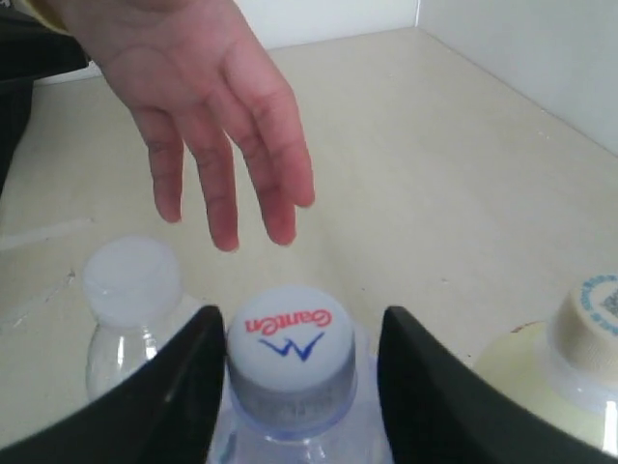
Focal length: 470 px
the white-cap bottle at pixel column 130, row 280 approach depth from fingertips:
4.7 cm
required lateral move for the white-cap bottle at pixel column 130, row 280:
left
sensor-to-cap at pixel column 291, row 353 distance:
11.3 cm
